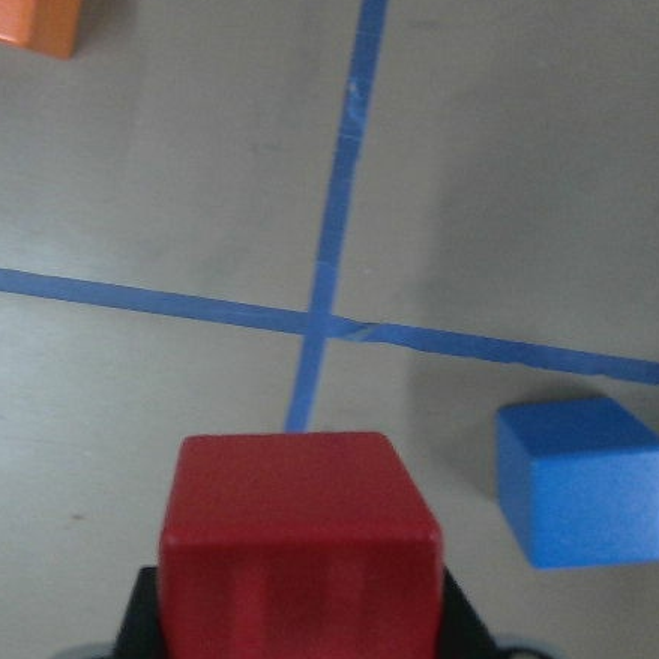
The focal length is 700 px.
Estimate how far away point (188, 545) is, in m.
0.12
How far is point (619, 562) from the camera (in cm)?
26.2
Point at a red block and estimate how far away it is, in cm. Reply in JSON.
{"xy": [300, 548], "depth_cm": 12.2}
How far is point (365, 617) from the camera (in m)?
0.12
